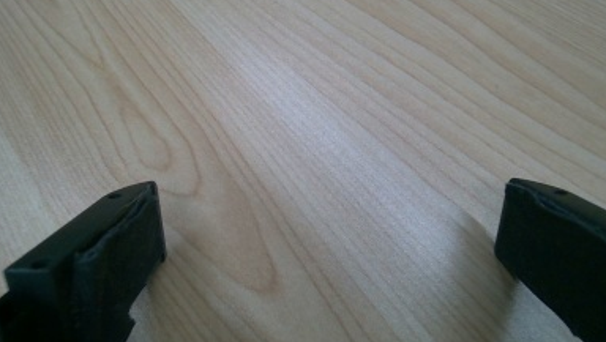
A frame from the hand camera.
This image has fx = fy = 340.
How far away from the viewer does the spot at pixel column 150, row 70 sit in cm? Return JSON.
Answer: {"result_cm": 12.4}
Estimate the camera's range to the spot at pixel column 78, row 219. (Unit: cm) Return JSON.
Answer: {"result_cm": 6.4}
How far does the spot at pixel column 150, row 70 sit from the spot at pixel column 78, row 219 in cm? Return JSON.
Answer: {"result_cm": 7.7}
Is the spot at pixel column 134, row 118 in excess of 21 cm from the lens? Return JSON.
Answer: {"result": false}
